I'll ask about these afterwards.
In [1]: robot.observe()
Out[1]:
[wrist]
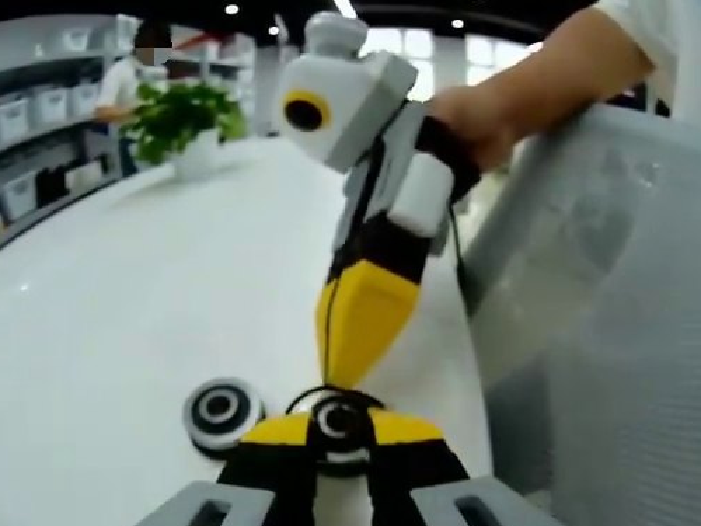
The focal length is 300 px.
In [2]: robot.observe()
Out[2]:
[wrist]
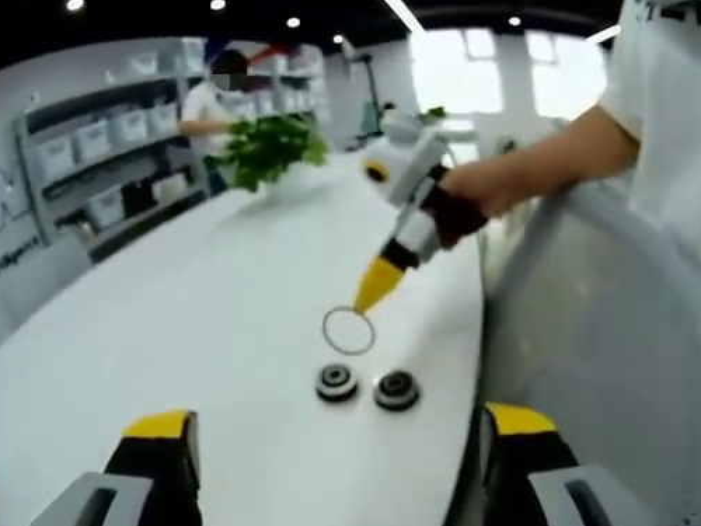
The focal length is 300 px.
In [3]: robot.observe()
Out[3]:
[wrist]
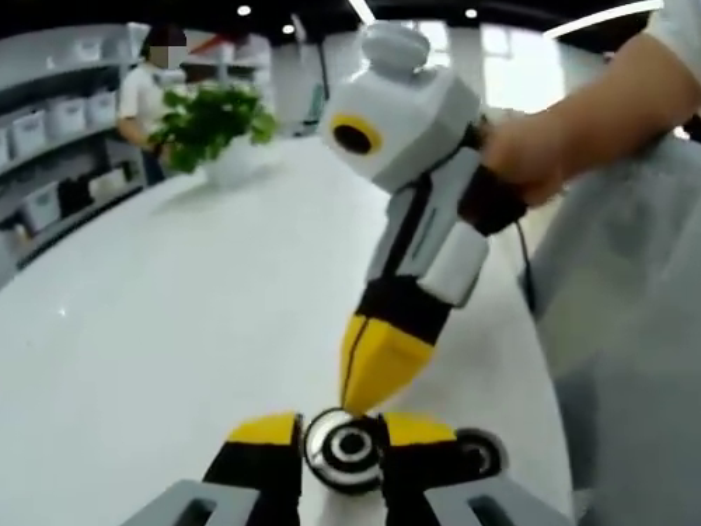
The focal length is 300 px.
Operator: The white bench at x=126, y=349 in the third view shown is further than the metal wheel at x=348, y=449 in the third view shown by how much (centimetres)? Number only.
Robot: 9.4
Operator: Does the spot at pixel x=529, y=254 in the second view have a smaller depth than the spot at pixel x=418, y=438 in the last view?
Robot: No.
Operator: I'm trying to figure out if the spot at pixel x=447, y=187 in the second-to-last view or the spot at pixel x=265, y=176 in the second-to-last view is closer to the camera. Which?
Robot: spot at pixel x=447, y=187 in the second-to-last view
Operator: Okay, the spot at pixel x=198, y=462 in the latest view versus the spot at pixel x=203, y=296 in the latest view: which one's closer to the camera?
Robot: spot at pixel x=198, y=462 in the latest view
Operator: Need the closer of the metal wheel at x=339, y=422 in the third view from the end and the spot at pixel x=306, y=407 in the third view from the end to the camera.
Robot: metal wheel at x=339, y=422 in the third view from the end
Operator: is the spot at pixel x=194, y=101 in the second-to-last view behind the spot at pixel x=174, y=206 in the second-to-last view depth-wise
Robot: No.
